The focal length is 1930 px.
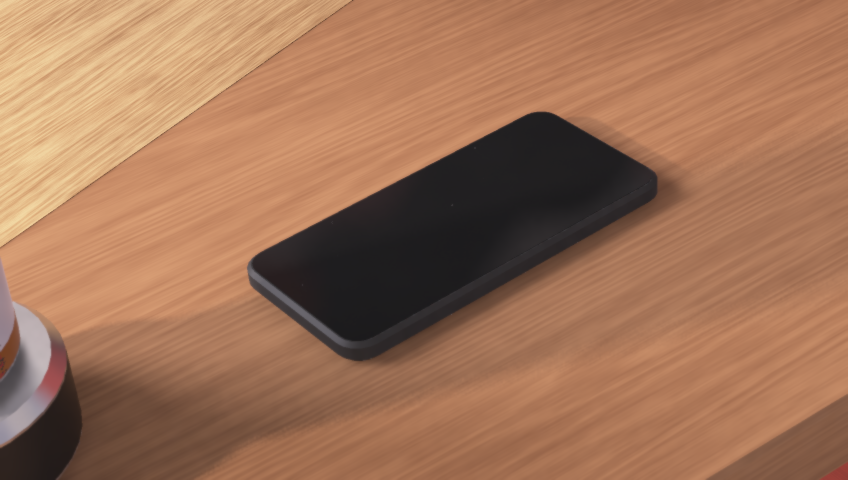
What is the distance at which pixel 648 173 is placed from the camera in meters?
0.690

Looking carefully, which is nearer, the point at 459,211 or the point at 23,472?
the point at 23,472

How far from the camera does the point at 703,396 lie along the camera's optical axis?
23.79 inches

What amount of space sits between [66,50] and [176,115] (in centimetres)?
7.7

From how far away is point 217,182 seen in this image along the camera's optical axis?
722 mm

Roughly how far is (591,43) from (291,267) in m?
0.187

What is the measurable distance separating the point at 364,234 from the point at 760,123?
6.36 inches

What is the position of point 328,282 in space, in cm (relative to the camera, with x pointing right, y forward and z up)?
(-3.2, 65.3, -1.4)

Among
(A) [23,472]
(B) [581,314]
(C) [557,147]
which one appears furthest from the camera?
(C) [557,147]

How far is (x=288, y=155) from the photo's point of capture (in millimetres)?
733

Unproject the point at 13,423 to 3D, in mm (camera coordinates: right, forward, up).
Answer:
(-121, 569, -54)

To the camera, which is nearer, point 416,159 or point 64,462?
point 64,462

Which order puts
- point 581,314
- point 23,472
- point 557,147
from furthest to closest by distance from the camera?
point 557,147
point 581,314
point 23,472

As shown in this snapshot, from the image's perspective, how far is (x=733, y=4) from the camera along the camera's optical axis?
79.7cm

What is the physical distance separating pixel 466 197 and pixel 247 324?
0.307 feet

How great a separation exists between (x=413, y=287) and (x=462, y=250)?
0.083 feet

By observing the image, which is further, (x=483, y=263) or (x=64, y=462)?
(x=483, y=263)

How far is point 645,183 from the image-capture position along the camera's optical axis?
68.5 centimetres

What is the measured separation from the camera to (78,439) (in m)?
0.602

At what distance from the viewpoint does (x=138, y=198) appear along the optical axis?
71.8 cm

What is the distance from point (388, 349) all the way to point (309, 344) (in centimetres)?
2.8

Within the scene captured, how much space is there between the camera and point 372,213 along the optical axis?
0.684 metres

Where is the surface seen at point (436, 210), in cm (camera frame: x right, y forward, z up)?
(0.4, 68.2, 1.0)
